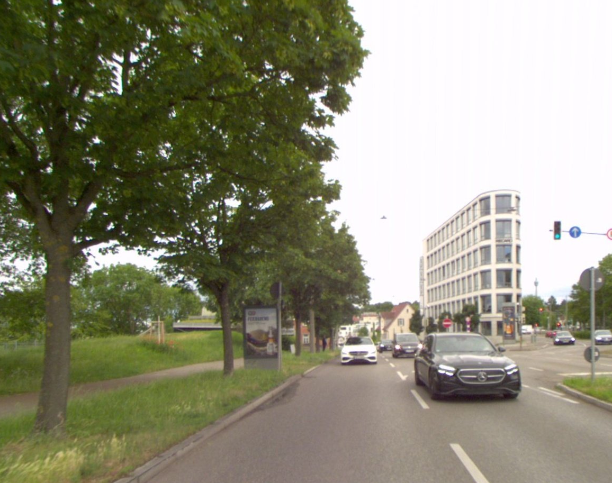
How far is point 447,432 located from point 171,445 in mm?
4593

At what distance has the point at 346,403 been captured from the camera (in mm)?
10603

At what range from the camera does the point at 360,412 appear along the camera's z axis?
10.4m

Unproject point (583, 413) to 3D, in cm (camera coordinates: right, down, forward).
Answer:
(574, 348, 896)

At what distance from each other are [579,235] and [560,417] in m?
15.8

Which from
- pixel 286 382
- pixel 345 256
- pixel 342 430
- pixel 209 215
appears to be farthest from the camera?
pixel 345 256

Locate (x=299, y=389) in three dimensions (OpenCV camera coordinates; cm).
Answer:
(-14, 435, 1377)

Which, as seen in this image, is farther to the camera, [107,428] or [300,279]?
[300,279]

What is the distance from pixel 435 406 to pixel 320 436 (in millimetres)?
4583

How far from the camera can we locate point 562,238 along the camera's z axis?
2200 cm

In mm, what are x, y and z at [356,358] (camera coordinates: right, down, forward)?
(2540, 5636, 22647)

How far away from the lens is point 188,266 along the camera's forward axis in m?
12.6

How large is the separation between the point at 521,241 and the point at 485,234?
5.70m

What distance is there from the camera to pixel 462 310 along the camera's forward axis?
243ft

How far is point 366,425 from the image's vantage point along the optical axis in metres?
8.94

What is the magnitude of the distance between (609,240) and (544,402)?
565 inches

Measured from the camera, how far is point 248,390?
11.5 meters

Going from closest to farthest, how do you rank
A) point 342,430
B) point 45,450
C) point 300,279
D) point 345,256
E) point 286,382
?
1. point 45,450
2. point 342,430
3. point 286,382
4. point 300,279
5. point 345,256

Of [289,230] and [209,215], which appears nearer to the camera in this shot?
[209,215]

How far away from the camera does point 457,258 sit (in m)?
78.5

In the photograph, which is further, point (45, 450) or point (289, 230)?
point (289, 230)

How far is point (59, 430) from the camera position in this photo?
621cm

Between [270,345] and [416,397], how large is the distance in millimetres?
6574
